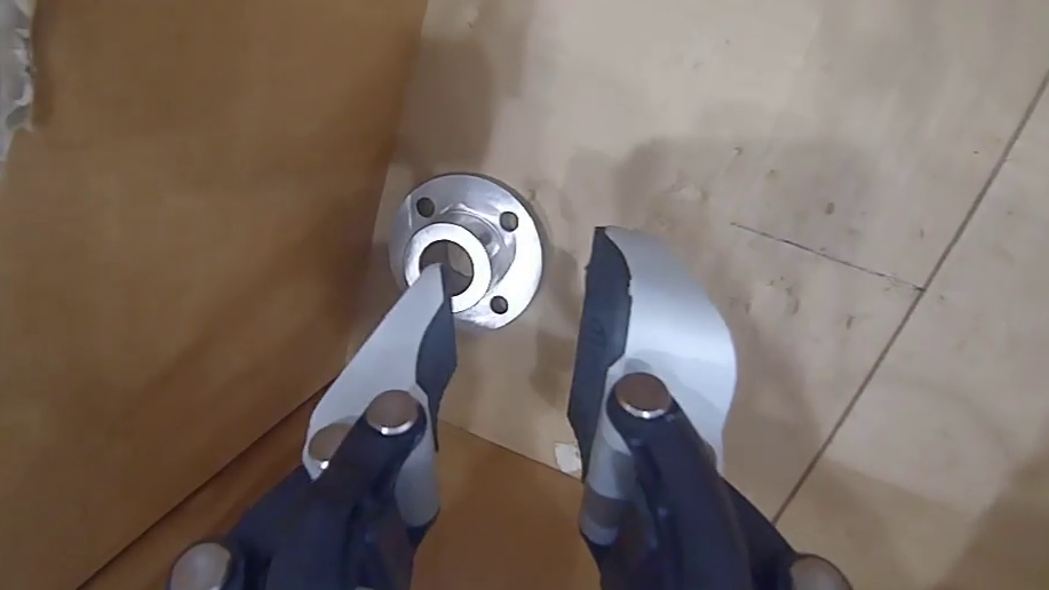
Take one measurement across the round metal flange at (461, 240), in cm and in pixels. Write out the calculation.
True size ≈ 5.6 cm
Edges: (399, 206), (540, 284)
Apparent size = √((540 − 399)² + (284 − 206)²) = 161 px
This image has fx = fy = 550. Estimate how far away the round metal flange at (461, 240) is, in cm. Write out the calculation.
Depth = focal length × true size / apparent size = 550 × 5.6 / 161 = 19.1 cm
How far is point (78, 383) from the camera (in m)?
0.10
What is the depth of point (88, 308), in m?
0.10
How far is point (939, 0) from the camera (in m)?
0.14
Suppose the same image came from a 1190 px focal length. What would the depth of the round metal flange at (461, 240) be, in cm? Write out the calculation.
Depth = focal length × true size / apparent size = 1190 × 5.6 / 161 = 41.4 cm
